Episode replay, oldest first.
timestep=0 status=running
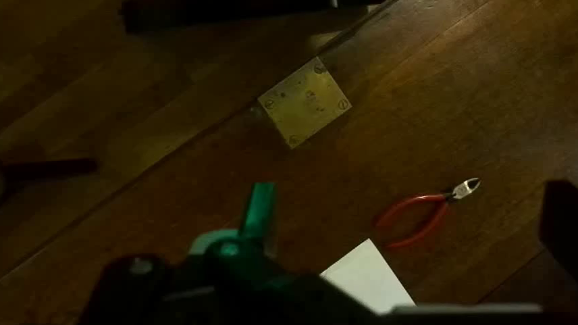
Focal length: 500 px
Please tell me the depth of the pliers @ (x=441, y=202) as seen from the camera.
Approx. 21.6 inches
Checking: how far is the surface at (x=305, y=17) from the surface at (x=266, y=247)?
Approx. 47.7 inches
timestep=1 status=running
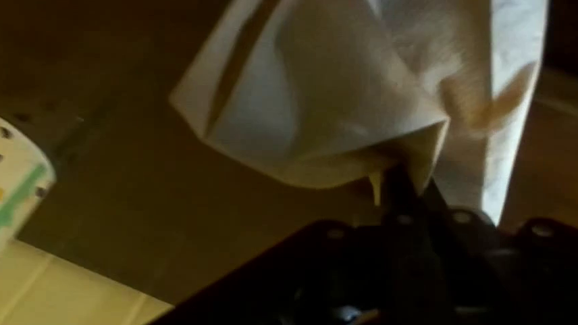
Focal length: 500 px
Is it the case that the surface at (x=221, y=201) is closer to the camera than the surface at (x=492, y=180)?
No
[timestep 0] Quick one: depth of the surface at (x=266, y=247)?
Approx. 5.1 inches
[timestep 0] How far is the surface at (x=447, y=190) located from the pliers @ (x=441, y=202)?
Approx. 0.6 inches
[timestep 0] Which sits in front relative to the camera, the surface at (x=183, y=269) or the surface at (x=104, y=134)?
The surface at (x=183, y=269)
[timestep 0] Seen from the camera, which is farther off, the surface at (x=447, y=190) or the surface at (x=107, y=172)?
The surface at (x=107, y=172)
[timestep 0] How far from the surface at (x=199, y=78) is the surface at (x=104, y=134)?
Approx. 10.7 inches
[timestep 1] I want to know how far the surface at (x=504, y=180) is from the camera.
Approx. 5.9 inches
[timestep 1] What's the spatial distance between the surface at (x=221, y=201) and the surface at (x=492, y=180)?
Approx. 5.4 inches
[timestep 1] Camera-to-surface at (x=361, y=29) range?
Approx. 5.4 inches
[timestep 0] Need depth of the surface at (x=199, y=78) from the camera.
Approx. 49.9 inches
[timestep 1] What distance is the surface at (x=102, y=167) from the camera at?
Approx. 10.5 inches
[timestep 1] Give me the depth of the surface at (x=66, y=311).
Approx. 14.5 inches
